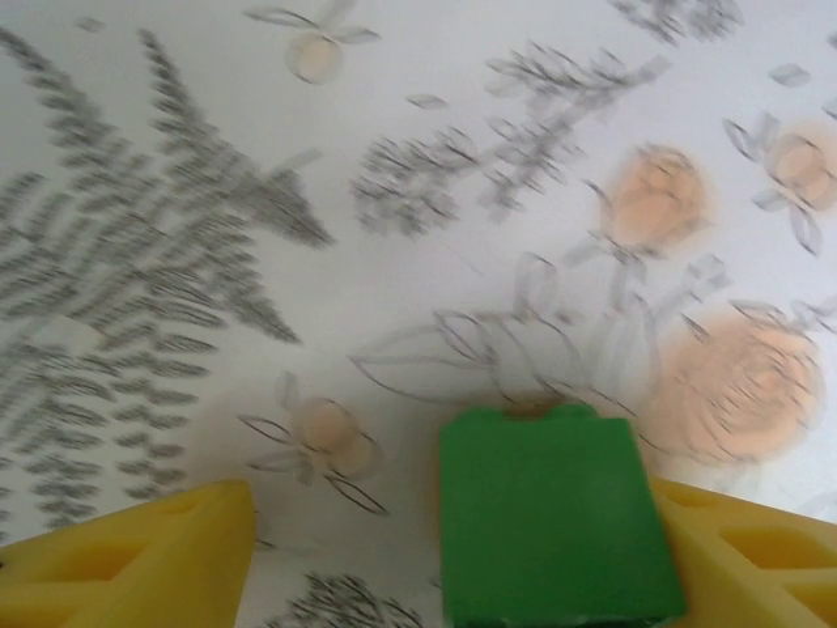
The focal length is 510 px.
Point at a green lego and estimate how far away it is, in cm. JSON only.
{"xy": [553, 539], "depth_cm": 7.5}
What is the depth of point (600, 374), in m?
0.094
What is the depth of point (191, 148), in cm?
9.2
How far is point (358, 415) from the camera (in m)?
0.096
